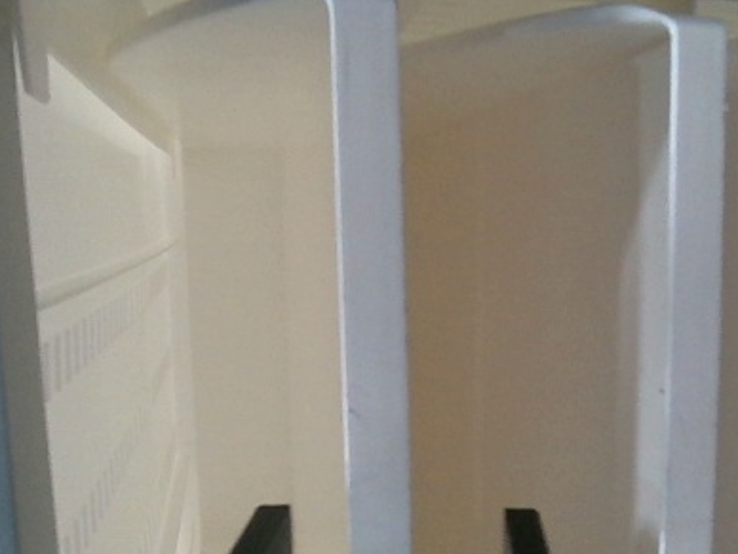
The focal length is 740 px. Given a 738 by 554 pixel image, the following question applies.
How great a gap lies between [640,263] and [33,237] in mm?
121

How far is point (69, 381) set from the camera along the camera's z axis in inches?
7.07

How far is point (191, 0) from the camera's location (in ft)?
0.474

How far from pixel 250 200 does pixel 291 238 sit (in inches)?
1.33

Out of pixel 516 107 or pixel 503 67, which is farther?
pixel 516 107

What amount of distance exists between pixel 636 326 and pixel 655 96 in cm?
4.9

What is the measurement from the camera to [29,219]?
0.135 meters

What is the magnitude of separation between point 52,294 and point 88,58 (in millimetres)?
61

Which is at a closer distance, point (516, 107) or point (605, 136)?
point (605, 136)

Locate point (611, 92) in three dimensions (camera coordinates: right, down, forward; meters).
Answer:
(0.055, -0.042, 0.164)

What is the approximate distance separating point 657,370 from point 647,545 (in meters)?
0.039

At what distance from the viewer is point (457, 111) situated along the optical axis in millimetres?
249

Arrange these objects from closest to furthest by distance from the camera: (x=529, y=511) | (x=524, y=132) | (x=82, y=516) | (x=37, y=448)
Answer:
(x=37, y=448) < (x=529, y=511) < (x=82, y=516) < (x=524, y=132)

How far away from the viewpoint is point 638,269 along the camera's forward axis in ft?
0.509

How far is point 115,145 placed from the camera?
25.1cm

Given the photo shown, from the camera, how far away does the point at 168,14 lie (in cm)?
15.3

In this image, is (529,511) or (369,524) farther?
(529,511)

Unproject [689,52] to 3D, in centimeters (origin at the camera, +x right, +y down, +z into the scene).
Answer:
(6.2, -4.4, 13.8)

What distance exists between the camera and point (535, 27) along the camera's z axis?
0.152m

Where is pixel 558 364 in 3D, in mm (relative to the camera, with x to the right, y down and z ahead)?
(52, 24, 199)

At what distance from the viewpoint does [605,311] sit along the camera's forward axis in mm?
170

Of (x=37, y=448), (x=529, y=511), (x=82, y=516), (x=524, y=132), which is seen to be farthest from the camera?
(x=524, y=132)

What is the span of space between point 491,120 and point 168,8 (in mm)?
118
